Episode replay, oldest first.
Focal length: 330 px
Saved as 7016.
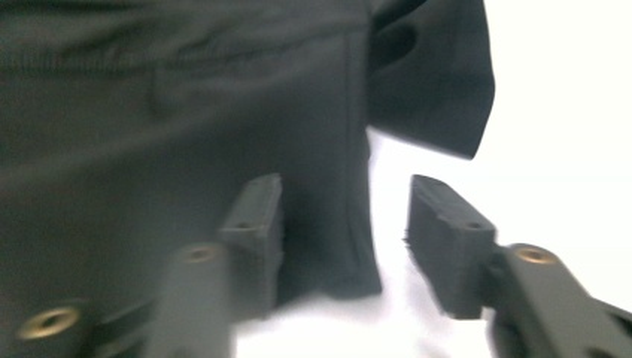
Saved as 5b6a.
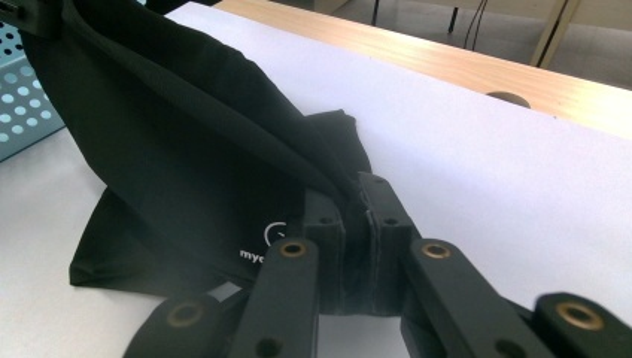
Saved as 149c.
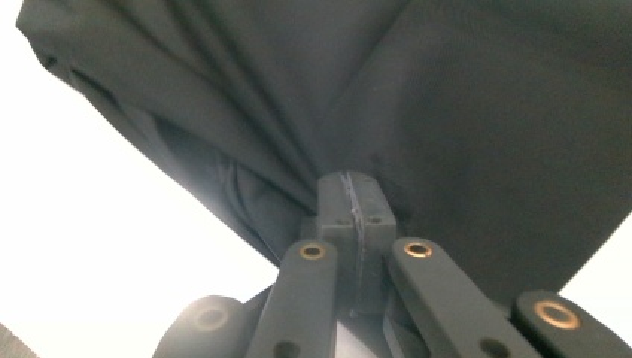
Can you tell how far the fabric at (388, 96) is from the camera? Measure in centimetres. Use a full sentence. The fabric at (388, 96) appears at a camera distance of 13.0 centimetres.
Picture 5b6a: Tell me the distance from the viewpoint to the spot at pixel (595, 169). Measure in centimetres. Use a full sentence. From where the picture was taken, the spot at pixel (595, 169) is about 24.6 centimetres away.
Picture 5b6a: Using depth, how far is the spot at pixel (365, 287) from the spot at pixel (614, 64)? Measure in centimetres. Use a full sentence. The distance of the spot at pixel (365, 287) from the spot at pixel (614, 64) is about 169.2 centimetres.
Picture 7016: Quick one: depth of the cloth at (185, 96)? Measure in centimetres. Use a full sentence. The distance between the lens and the cloth at (185, 96) is 16.3 centimetres.
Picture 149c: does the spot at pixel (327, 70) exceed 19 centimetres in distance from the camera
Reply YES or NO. NO
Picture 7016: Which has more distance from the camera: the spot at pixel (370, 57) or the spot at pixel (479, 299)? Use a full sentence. Of the spot at pixel (479, 299) and the spot at pixel (370, 57), the one farther from the camera is the spot at pixel (370, 57).
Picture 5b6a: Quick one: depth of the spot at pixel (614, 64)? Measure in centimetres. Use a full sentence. The spot at pixel (614, 64) lies at roughly 124.2 centimetres from the camera.
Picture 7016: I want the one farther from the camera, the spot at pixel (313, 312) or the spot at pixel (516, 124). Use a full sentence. Between the spot at pixel (313, 312) and the spot at pixel (516, 124), the one lying at greater depth is the spot at pixel (516, 124).
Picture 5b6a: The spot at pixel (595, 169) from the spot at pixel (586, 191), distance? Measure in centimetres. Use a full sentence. In the real scene, the spot at pixel (595, 169) and the spot at pixel (586, 191) are separated by 2.6 centimetres, point to point.
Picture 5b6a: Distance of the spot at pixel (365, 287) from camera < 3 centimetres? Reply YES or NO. NO
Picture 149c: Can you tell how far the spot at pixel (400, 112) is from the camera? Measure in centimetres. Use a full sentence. The camera's distance to the spot at pixel (400, 112) comes out to 12.9 centimetres.
